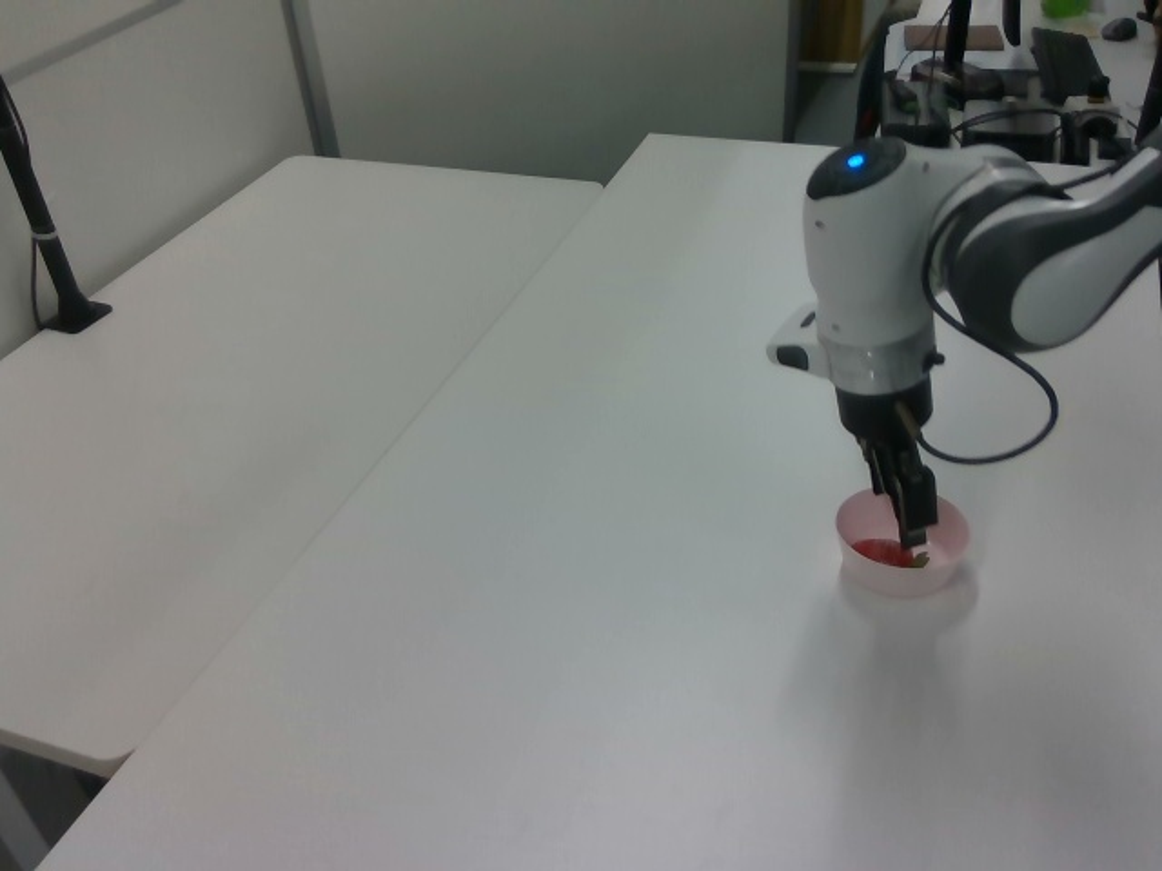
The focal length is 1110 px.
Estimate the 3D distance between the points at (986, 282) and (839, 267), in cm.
10.7
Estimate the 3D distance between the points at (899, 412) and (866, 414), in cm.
2.5
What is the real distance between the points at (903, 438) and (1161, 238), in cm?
24.5
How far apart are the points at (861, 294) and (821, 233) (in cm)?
5.4
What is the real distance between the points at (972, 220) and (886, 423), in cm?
18.7
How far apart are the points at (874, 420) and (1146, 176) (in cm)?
26.6
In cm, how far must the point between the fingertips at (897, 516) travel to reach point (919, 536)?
5.2
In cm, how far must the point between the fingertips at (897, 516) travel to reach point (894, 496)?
7.4
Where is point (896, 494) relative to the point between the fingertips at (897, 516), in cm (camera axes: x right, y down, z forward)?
-2.1, -2.3, -6.8
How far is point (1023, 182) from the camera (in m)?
0.752
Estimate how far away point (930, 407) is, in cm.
88.7
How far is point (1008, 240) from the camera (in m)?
0.711
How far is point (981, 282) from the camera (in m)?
0.720
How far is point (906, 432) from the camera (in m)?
0.881
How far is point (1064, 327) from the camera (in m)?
0.719
